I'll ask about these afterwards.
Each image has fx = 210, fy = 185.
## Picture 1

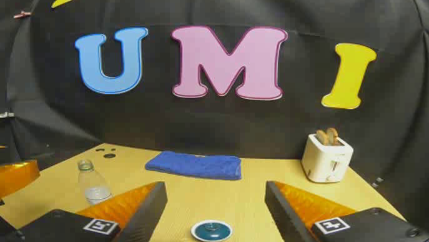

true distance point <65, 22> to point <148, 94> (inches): 23.0
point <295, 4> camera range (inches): 22.4
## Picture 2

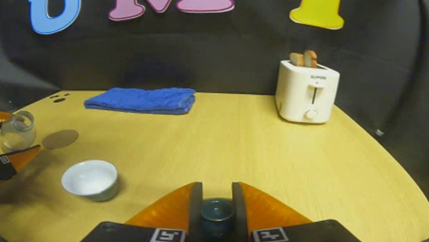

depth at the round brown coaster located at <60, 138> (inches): 15.4
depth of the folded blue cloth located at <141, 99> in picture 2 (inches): 23.6
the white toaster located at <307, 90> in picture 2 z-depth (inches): 17.6
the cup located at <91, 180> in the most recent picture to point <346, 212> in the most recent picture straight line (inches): 14.7
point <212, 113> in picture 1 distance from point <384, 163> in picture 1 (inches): 33.5
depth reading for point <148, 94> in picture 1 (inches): 28.3
